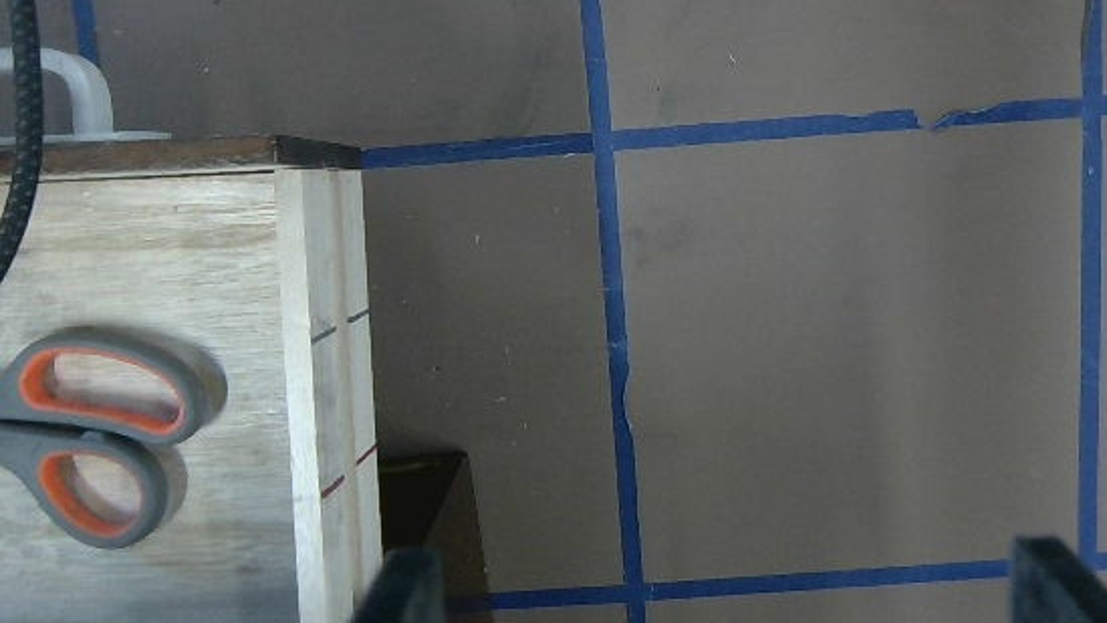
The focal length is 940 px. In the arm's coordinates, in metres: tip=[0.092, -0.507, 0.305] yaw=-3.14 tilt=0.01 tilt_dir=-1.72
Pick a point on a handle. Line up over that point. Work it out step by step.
Handle: pixel (61, 462)
Going straight down, the gripper lands at: (678, 277)
Gap right in the image ≈ -0.237 m
Gap up in the image ≈ -0.047 m
Image right, in the arm's axes = (cos(yaw), sin(yaw)) = (cos(-3.14), sin(-3.14)) = (-1.000, -0.002)
Image up, in the arm's axes = (-sin(yaw), cos(yaw)) = (0.002, -1.000)
Move = gap right × image right + gap up × image up = -0.237 × (-1.000, -0.002) + (-0.047) × (0.002, -1.000) = (0.237, 0.047) m
Goal = tip + move = (0.092, -0.507) + (0.237, 0.047) = (0.329, -0.460) m
Length of the move = √(0.237² + 0.047²) = 0.242 m
Already lined up (within 0.02 m)? 0.242 ≥ 0.02, so no
